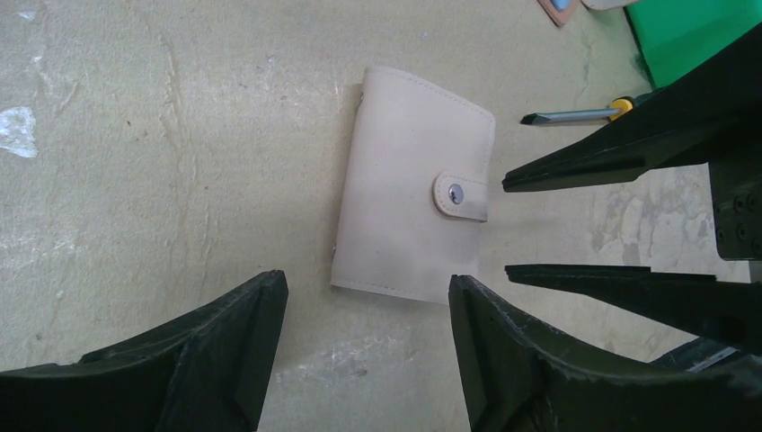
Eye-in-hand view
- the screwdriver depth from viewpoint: 28cm
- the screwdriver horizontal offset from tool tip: 15cm right
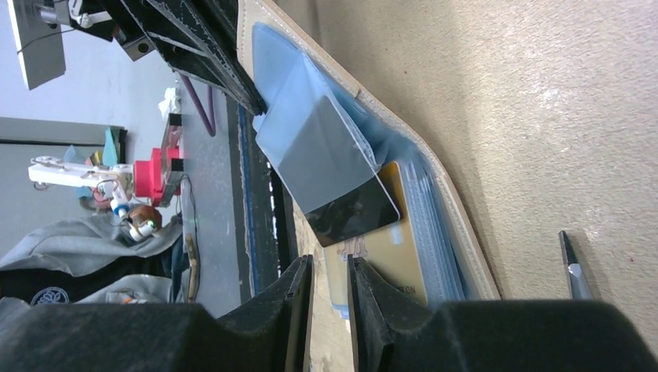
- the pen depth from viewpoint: 9cm
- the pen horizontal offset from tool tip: 7cm right
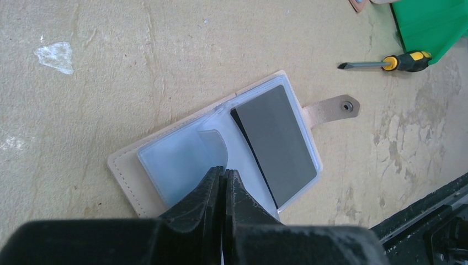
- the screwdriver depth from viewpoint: 32cm
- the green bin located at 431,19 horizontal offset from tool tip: 26cm right
